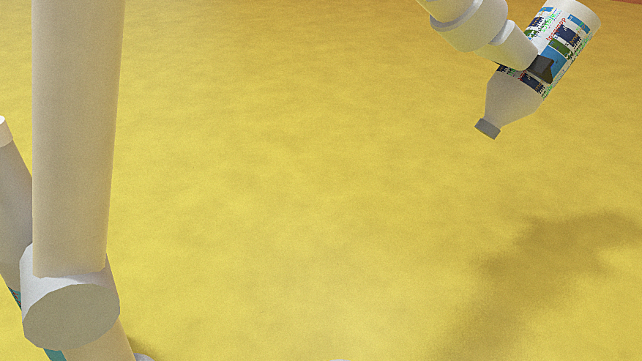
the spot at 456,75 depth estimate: 125 centimeters
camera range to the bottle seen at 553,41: 51 centimeters
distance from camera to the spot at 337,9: 186 centimeters
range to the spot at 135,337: 54 centimeters
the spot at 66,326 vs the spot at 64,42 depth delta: 8 centimeters
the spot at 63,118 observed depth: 28 centimeters
